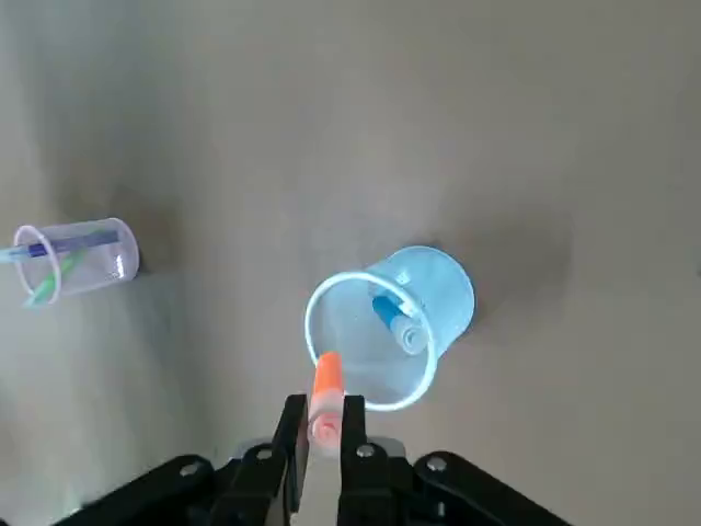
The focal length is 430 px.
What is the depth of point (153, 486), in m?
0.10
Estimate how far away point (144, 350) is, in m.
0.56
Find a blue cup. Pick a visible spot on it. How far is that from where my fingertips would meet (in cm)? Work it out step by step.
Where the fingertips would meet: at (328, 413), depth ≈ 15.6 cm
Blue cup: at (392, 315), depth ≈ 28.1 cm
Ahead = object depth − fingertip depth = 28.1 − 15.6 = 12.5 cm
Right of the fingertips ≈ 3.5 cm
Down from the fingertips ≈ -2.1 cm
Distance = √(ahead² + right² + down²) = √(12.5² + 3.5² + (-2.1)²) = 13.1 cm
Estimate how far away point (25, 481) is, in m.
0.93
